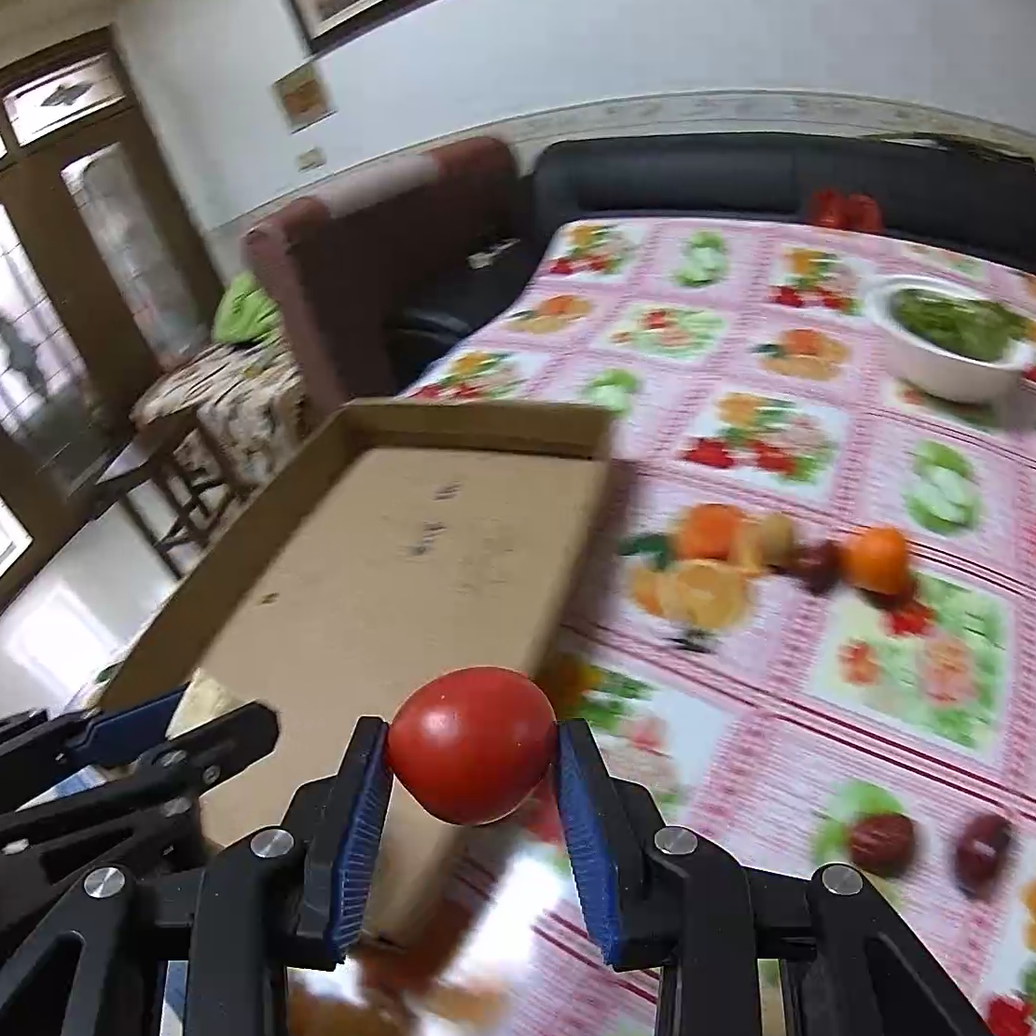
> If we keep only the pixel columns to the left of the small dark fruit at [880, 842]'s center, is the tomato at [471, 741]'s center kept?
yes
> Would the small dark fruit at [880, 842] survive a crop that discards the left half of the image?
yes
